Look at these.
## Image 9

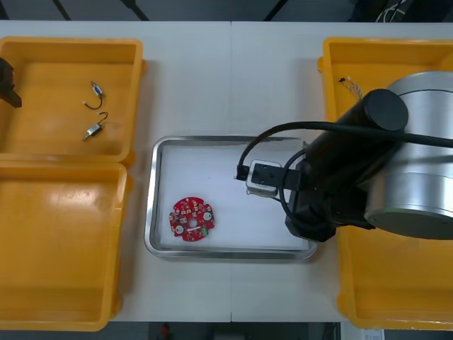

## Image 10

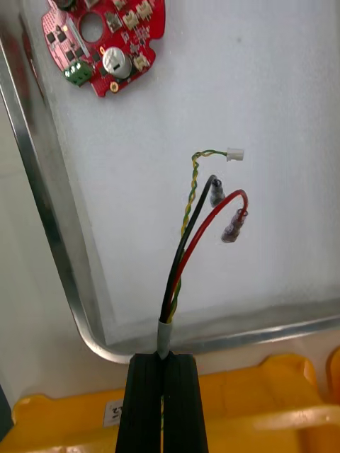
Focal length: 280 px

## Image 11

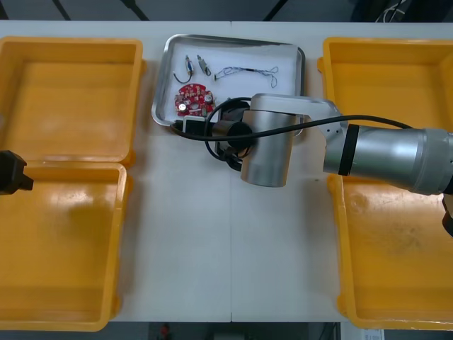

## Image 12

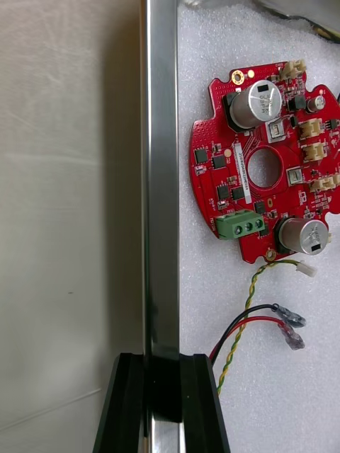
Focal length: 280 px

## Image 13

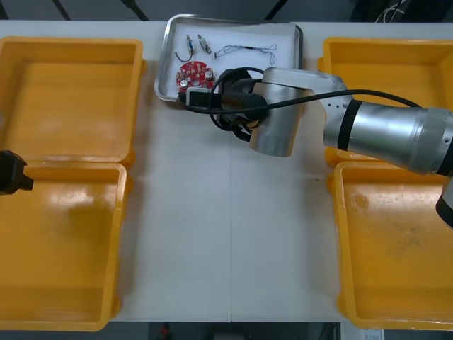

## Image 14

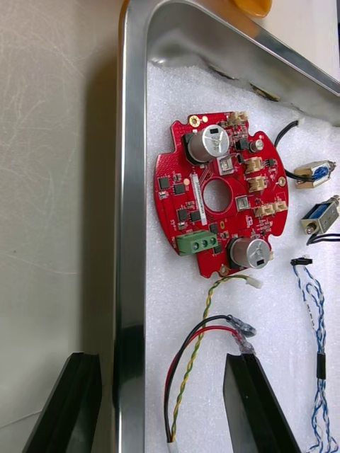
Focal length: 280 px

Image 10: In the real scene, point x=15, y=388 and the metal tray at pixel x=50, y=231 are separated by 19 cm, point to point.
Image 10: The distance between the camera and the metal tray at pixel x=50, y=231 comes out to 21 cm.
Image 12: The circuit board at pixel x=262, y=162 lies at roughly 15 cm from the camera.
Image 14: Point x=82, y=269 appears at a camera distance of 13 cm.
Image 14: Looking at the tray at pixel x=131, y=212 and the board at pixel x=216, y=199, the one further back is the board.
